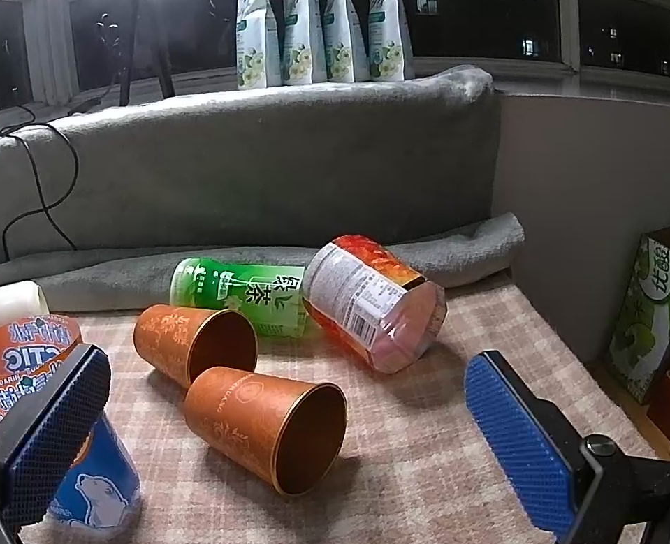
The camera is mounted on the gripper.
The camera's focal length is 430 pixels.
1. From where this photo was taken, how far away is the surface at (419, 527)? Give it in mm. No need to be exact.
216 millimetres
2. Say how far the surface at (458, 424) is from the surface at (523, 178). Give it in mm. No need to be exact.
314 millimetres
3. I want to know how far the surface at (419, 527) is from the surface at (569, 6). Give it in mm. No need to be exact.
1486 millimetres
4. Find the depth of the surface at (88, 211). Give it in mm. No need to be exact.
419 millimetres
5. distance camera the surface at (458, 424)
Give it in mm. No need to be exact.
285 millimetres
